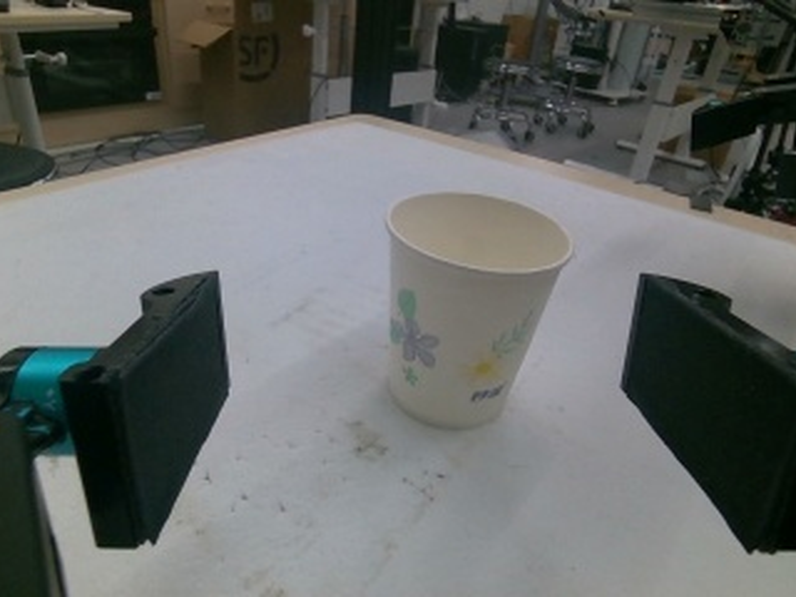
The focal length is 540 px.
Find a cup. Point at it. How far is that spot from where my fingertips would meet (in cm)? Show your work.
Where the fingertips would meet: pixel (424, 333), depth ≈ 11.4 cm
Cup: pixel (478, 309), depth ≈ 18.9 cm
Forward = object depth - fingertip depth = 18.9 - 11.4 = 7.5 cm
Right of the fingertips ≈ 2.5 cm
Down from the fingertips ≈ -0.3 cm
Total distance = √(forward² + right² + down²) = √(7.5² + 2.5² + (-0.3)²) = 7.9 cm
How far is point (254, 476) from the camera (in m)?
0.197
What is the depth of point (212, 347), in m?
0.096
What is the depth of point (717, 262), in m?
0.399
